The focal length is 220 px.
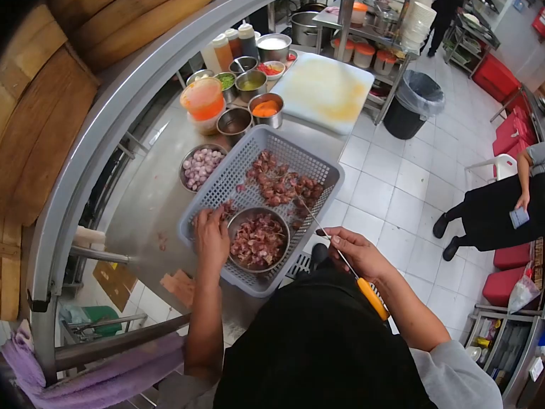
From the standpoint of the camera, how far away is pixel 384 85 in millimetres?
1323

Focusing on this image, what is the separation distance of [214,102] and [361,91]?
1.779 feet

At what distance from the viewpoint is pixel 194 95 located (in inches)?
23.90

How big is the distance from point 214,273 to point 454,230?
69.93 inches

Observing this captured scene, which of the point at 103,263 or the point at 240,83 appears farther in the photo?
the point at 103,263

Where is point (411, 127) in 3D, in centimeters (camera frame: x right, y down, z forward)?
(110.0, -63.9, 141.4)

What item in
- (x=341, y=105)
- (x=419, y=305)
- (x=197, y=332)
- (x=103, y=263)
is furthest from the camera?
(x=103, y=263)

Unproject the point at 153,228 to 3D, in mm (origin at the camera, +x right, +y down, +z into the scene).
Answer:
(-409, 77, 665)

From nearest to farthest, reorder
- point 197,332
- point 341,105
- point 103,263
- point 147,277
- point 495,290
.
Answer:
point 197,332, point 147,277, point 341,105, point 495,290, point 103,263

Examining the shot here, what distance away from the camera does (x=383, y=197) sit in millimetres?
1436

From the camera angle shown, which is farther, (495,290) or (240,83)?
(495,290)

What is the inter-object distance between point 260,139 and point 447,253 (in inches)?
61.30

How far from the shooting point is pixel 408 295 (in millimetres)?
336

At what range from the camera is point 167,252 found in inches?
25.27

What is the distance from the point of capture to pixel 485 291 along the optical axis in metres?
0.968

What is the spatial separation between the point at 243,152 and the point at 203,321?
462mm

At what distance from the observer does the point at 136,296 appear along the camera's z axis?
134.2 centimetres

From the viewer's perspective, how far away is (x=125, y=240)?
0.654m

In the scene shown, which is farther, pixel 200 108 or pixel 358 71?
pixel 358 71

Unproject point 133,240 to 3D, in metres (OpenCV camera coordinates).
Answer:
(-0.499, 0.120, 0.652)

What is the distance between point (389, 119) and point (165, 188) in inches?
64.86

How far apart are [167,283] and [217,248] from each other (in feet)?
1.006

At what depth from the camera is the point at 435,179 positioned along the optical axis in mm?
1410
